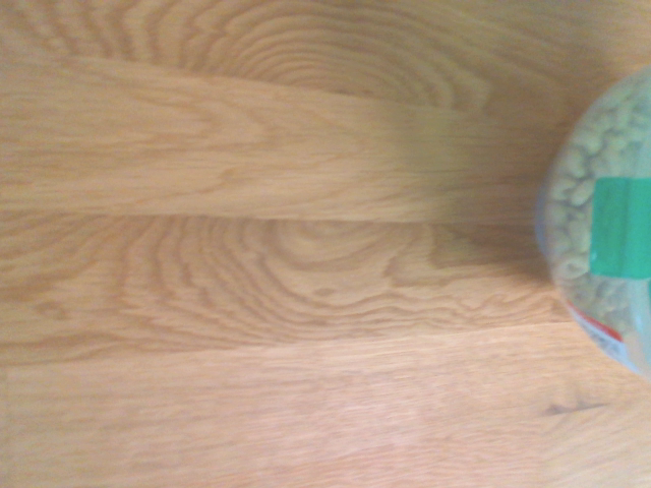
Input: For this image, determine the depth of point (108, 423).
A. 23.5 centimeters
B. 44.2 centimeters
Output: A
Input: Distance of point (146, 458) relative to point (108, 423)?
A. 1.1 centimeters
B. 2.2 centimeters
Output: B
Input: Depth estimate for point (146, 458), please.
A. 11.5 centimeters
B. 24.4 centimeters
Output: B
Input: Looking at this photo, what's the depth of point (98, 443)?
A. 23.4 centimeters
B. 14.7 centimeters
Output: A
